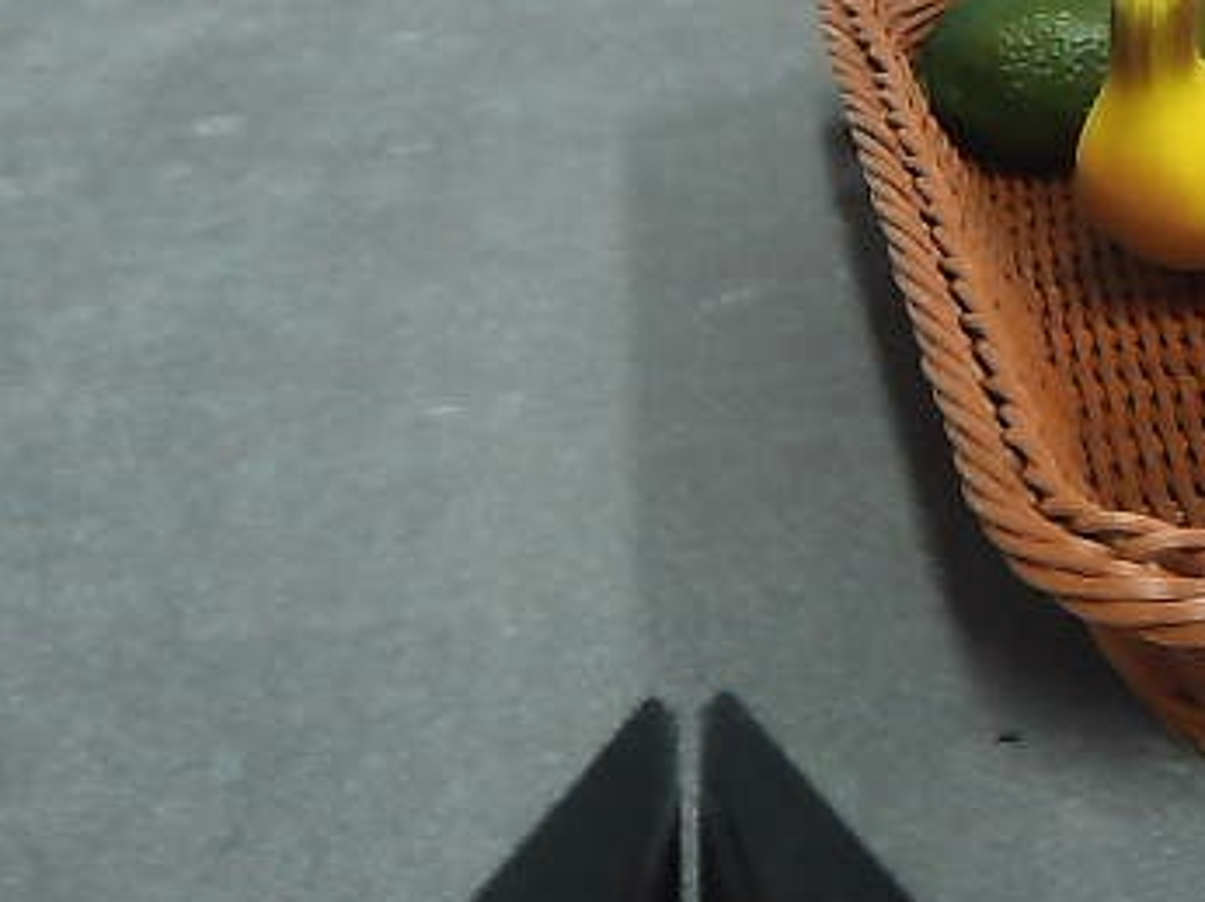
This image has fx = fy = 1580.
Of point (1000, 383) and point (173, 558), point (1000, 383) is higher.
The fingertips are 4.6 inches off the work surface.
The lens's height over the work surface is 8.2 inches.
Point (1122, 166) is 2.2 inches above the work surface.
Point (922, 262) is 2.4 inches above the work surface.
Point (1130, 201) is 1.9 inches above the work surface.
